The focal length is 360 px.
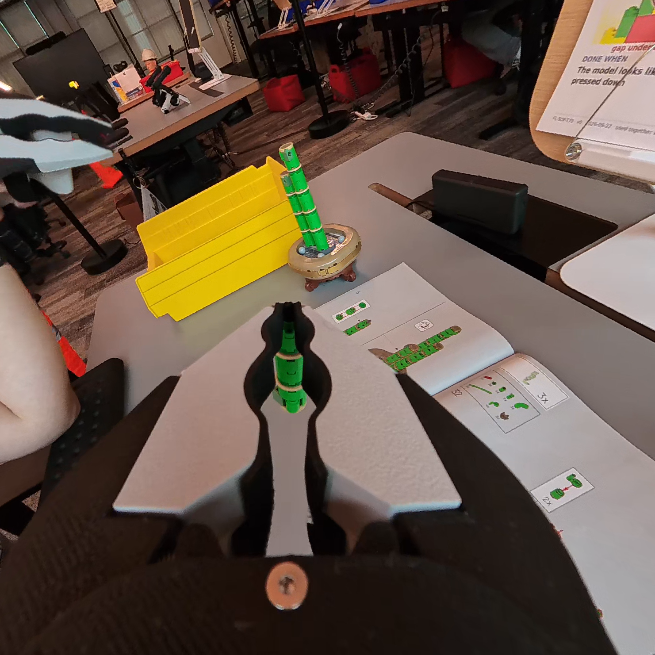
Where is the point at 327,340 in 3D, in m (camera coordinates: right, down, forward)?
(-0.001, 0.004, 0.109)

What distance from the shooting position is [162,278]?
49.8 cm

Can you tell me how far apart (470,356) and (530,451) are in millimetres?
96

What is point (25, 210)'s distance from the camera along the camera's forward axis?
2.778 m

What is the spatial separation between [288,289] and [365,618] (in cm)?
49.8

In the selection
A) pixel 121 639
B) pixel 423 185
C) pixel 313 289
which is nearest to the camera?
pixel 121 639

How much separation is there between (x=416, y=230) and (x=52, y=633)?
55.2cm

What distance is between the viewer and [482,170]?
23.59 inches

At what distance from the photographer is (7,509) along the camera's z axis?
518 mm

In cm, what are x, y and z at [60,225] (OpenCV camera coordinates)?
(-321.6, -122.1, 398.9)

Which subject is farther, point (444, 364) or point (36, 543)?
point (444, 364)

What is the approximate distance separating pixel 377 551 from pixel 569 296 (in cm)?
41.7

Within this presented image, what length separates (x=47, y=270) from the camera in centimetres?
304.3

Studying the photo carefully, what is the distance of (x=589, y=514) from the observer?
0.252m

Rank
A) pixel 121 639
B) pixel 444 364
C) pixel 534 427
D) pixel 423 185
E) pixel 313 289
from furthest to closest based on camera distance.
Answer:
pixel 423 185, pixel 313 289, pixel 444 364, pixel 534 427, pixel 121 639

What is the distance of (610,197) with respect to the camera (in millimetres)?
469

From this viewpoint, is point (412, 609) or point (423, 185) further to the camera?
point (423, 185)

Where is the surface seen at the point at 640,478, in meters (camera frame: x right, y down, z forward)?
(0.207, 0.102, 0.259)

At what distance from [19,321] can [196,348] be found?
0.695ft

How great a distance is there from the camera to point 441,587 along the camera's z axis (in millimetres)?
51

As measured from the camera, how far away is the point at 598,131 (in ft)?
0.954

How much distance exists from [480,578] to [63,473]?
0.478m
